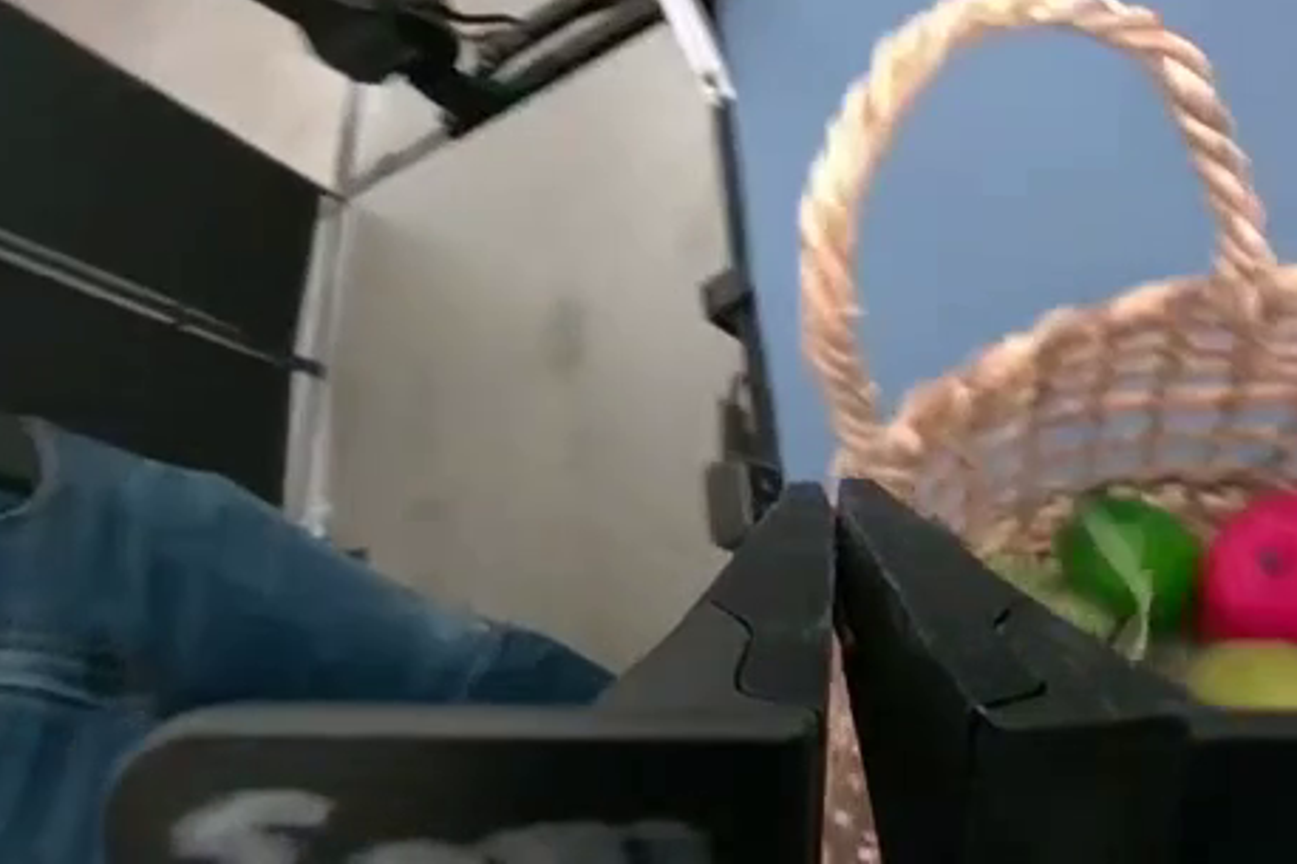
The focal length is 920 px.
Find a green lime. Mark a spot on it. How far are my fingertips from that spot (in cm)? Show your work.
Where the fingertips would meet: pixel (825, 515), depth ≈ 10.9 cm
Green lime: pixel (1125, 548), depth ≈ 35.5 cm
Ahead = object depth − fingertip depth = 35.5 − 10.9 = 24.6 cm
Right of the fingertips ≈ 14.1 cm
Down from the fingertips ≈ 5.5 cm
Straight-line distance = √(ahead² + right² + down²) = √(24.6² + 14.1² + 5.5²) = 28.9 cm
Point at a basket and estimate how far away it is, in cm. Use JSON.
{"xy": [1264, 372], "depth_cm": 30.9}
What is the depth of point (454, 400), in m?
2.003
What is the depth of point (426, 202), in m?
2.335
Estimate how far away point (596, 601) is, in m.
1.619
